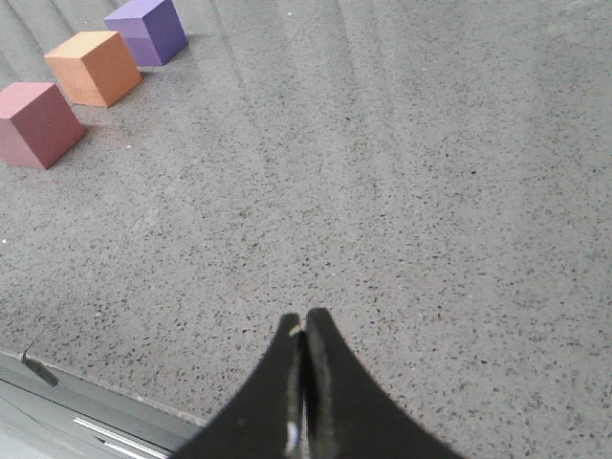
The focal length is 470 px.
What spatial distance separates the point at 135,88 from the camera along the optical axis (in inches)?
21.56

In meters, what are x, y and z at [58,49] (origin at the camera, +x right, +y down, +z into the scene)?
(-0.265, -0.183, 0.515)

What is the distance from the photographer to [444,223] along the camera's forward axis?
30.6 cm

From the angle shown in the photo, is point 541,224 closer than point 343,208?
Yes

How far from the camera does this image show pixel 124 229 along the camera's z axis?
0.370 meters

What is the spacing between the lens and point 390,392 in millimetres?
235

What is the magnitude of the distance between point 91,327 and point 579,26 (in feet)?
1.601

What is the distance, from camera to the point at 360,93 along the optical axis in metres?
0.440

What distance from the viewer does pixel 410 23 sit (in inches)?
20.53

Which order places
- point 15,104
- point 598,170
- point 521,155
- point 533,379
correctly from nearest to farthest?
point 533,379, point 598,170, point 521,155, point 15,104

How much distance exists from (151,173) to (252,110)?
0.377 feet

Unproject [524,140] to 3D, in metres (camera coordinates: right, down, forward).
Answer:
(0.162, -0.057, 0.347)

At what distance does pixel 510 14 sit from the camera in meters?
0.487

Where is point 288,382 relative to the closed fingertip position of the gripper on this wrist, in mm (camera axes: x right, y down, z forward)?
(-5, -4, -36)

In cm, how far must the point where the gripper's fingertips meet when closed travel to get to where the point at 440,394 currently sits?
14.1

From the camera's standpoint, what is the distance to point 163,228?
36.1cm

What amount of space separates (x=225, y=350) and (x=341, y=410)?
211 millimetres

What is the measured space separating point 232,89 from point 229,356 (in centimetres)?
31.4

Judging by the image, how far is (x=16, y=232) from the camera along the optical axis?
39.4 centimetres

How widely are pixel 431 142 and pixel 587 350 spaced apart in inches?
7.42

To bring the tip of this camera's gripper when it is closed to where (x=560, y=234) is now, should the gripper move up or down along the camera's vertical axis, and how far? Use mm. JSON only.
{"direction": "up", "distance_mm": 22}

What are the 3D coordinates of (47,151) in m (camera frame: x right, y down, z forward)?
(-0.245, -0.064, 0.456)

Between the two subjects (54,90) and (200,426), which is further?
(54,90)

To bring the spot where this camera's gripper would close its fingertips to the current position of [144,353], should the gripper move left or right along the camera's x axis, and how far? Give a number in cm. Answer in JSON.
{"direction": "left", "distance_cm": 9.7}

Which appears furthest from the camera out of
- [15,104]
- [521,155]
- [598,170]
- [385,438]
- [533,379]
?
[15,104]

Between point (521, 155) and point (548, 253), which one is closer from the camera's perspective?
point (548, 253)

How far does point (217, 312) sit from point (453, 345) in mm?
140
